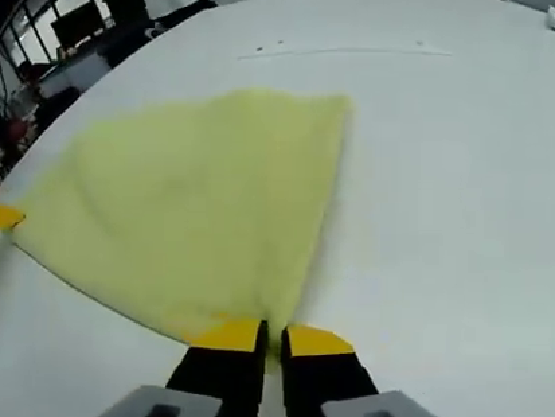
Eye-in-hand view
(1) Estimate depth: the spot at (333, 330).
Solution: In camera coordinates, the spot at (333, 330) has a depth of 12.1 cm.
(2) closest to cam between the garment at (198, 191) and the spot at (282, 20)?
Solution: Of the garment at (198, 191) and the spot at (282, 20), the lower depth value goes to the garment at (198, 191).
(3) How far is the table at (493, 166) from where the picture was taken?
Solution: The camera is separated from the table at (493, 166) by 15.4 cm.
